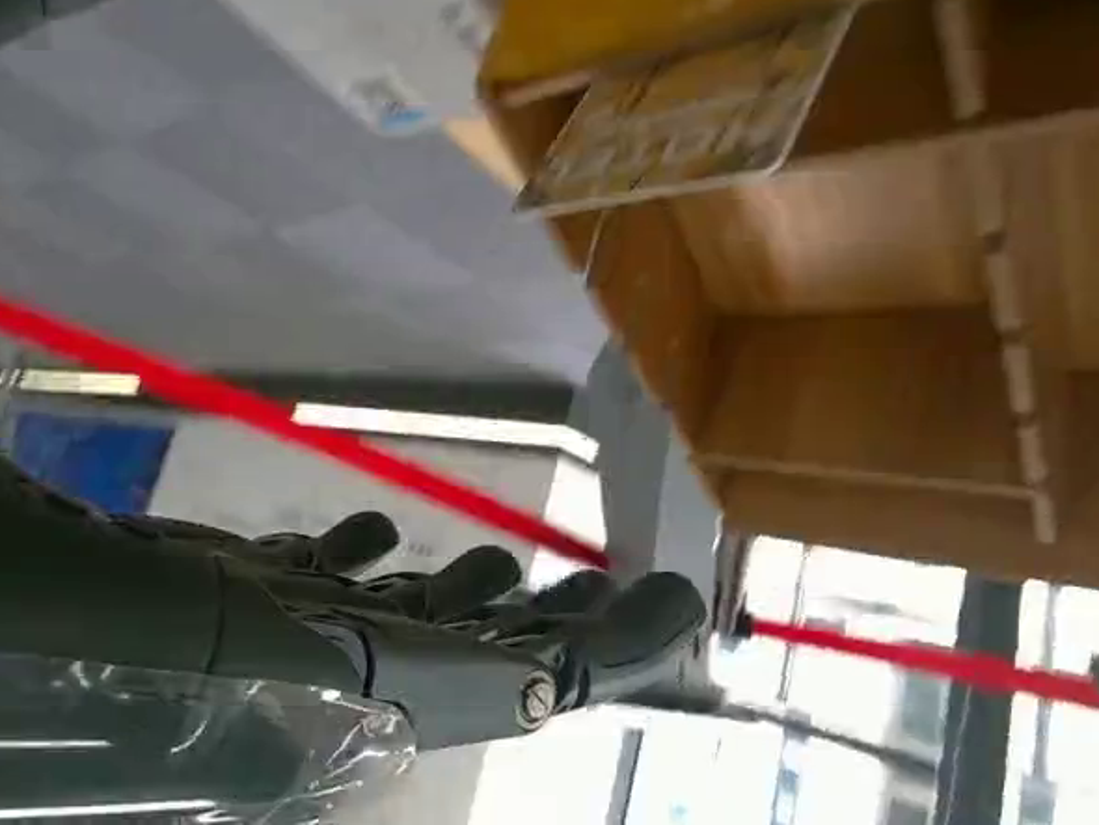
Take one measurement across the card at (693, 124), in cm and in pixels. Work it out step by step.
True span ≈ 5.3 cm
Edges: (533, 175), (823, 83)
Span in the image = √((823 − 533)² + (175 − 83)²) = 304 px
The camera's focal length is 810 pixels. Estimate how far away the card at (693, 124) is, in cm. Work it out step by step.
Distance = focal length × true span / span in the image = 810 × 5.3 / 304 = 14.1 cm
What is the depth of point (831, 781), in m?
3.302
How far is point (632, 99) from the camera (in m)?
0.155
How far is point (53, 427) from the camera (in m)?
5.353
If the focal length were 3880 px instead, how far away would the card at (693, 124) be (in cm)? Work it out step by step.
Distance = focal length × true span / span in the image = 3880 × 5.3 / 304 = 67.6 cm
